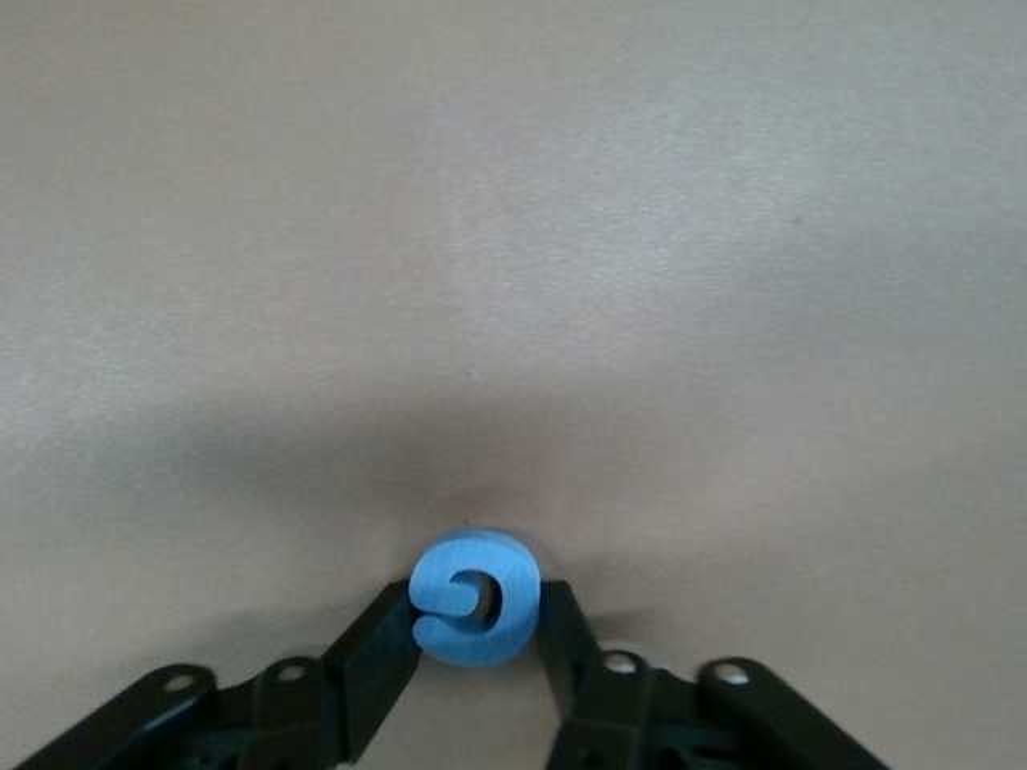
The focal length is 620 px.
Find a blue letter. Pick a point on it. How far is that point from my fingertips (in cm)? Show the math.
Where the fingertips would meet: at (476, 613), depth ≈ 16.4 cm
Blue letter: at (474, 599), depth ≈ 14.4 cm
Ahead = object depth - fingertip depth = 14.4 - 16.4 = -2.0 cm
Right of the fingertips ≈ 0.1 cm
Down from the fingertips ≈ -1.0 cm
Total distance = √(ahead² + right² + down²) = √((-2.0)² + 0.1² + (-1.0)²) = 2.2 cm
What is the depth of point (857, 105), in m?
0.14
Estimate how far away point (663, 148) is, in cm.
14.5
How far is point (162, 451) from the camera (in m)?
0.15
